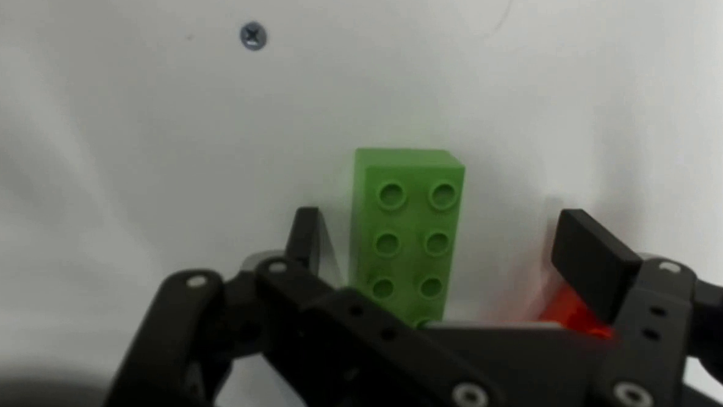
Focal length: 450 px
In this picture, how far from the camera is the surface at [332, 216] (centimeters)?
15.9
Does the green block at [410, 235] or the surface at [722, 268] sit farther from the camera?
surface at [722, 268]
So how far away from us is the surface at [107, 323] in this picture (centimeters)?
16.1
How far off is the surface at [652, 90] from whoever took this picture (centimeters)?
16.2
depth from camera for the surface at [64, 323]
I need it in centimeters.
15.8
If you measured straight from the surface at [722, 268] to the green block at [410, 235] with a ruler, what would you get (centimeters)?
15.2
